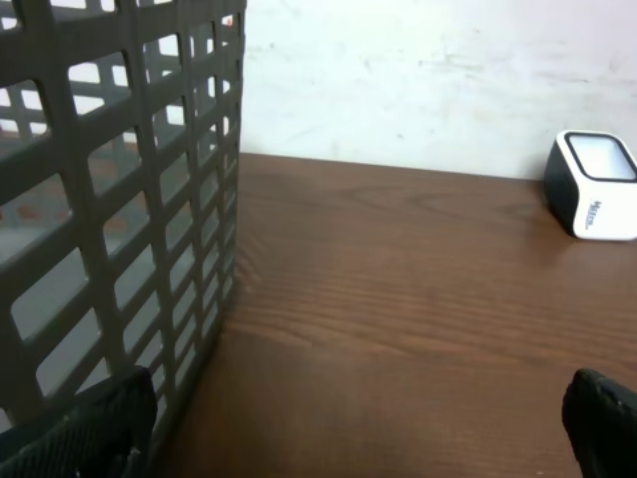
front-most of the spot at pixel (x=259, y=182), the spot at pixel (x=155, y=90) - the spot at pixel (x=155, y=90)
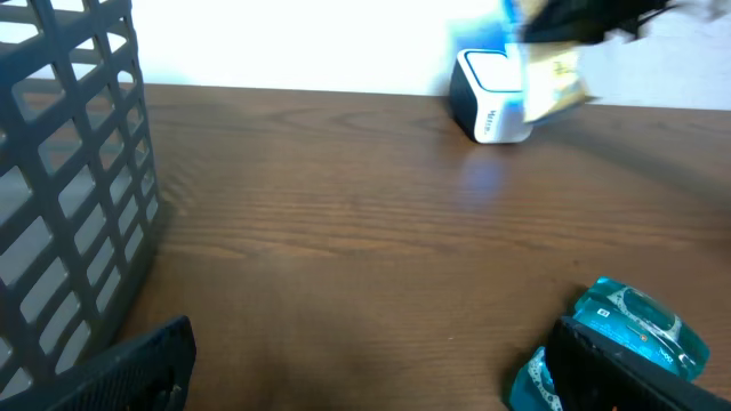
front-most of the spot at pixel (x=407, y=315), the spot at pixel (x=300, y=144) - the spot at pixel (x=407, y=315)
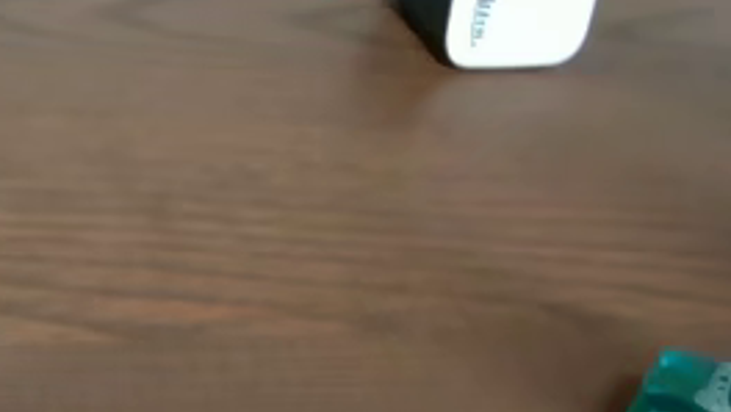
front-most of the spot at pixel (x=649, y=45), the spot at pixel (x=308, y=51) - the spot at pixel (x=308, y=51)
